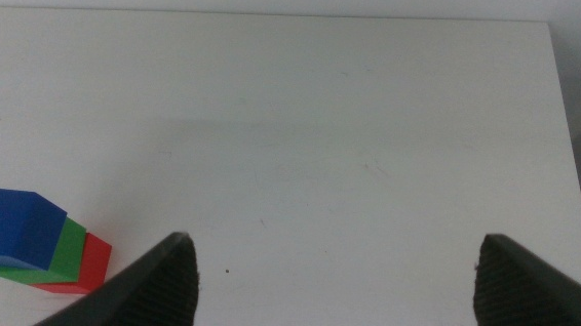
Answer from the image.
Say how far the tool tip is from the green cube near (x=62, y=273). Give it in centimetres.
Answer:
about 35.6cm
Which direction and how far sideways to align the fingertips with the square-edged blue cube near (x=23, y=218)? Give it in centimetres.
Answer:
left by 22.2cm
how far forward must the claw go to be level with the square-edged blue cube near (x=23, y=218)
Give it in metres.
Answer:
about 0.204m
